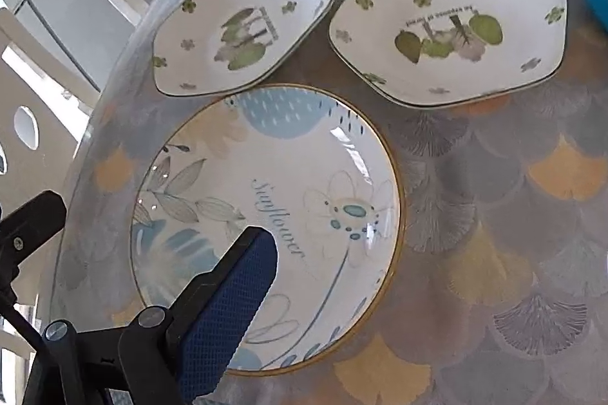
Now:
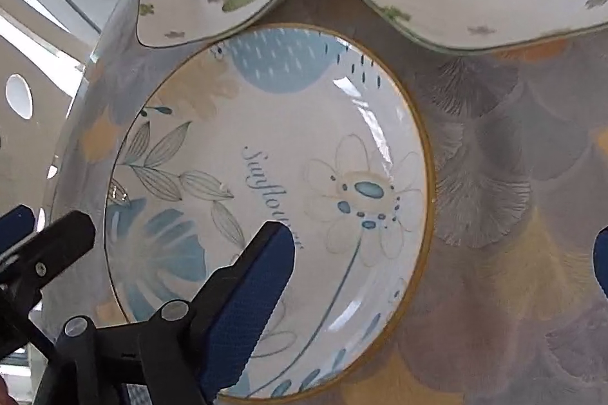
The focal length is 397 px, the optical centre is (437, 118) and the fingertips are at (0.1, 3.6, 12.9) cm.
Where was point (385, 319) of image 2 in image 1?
[366, 305]
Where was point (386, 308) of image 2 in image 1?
[368, 297]
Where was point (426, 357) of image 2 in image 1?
[400, 336]
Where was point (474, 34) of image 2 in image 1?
[433, 94]
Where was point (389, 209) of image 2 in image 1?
[370, 224]
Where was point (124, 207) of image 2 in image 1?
[147, 226]
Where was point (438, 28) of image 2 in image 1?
[406, 90]
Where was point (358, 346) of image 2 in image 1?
[348, 324]
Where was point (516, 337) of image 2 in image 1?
[469, 319]
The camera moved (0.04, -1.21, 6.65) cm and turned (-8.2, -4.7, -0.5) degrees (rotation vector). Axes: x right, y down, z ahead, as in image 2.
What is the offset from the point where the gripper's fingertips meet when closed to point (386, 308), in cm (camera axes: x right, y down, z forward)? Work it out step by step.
Match in image 1: (368, 297)
Lens distortion: large, but it has little effect on this depth
Corrected for the turn = (368, 297) rotated by (8.2, 4.7, 0.5) degrees = (403, 230)
Disparity in y = 230 − 308 = -78 px
Pixels from centre = 230 − 118 = 112 px
Depth = (focal length × move down − pixels from centre × move ahead) ÷ disparity = (397 × (-1.21) − 112 × 6.65) ÷ (-78) = (-480.37 − 744.8) ÷ (-78) = -1225.17 ÷ (-78) = 15.7 cm
Right of the camera ≈ -2.2 cm
Down from the camera ≈ 8.3 cm
Offset = (right, down, depth) − fingertips = (-2.2, 8.3, 15.7) − (0.1, 3.6, 12.9) = (-2.3, 4.7, 2.8) cm
Is that point where the fingertips would close? no
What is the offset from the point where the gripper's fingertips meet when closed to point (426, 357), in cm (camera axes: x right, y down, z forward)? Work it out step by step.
Match in image 1: (400, 336)
Lens distortion: large, but it has little effect on this depth
Corrected for the turn = (400, 336) rotated by (8.2, 4.7, 0.5) degrees = (432, 266)
Disparity in y = 266 − 357 = -91 px
Pixels from centre = 266 − 118 = 148 px
Depth = (focal length × move down − pixels from centre × move ahead) ÷ disparity = (397 × (-1.21) − 148 × 6.65) ÷ (-91) = (-480.37 − 984.2) ÷ (-91) = -1464.57 ÷ (-91) = 16.1 cm
Right of the camera ≈ -0.5 cm
Down from the camera ≈ 11.1 cm
Offset = (right, down, depth) − fingertips = (-0.5, 11.1, 16.1) − (0.1, 3.6, 12.9) = (-0.6, 7.5, 3.2) cm
Is that point where the fingertips would close? no
